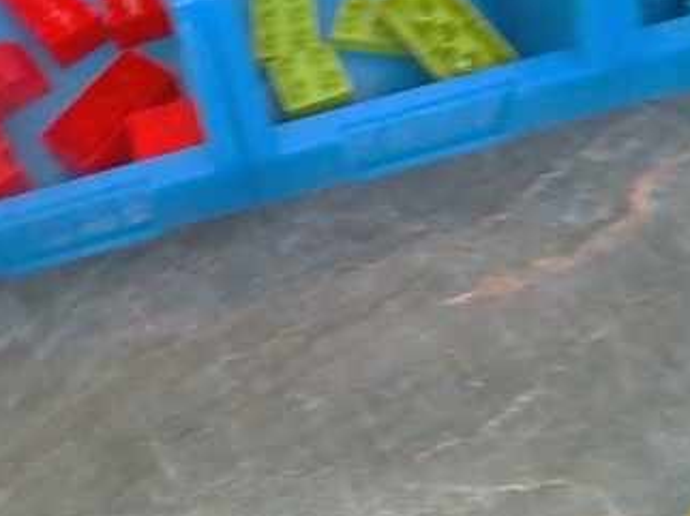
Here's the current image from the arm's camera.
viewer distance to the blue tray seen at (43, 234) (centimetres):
33.4
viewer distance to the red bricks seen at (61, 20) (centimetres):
42.2
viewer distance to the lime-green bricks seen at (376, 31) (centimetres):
40.8
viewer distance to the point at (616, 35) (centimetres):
33.8
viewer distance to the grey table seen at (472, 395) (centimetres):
33.7
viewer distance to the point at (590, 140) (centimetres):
39.3
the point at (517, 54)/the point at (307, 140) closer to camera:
point at (307, 140)
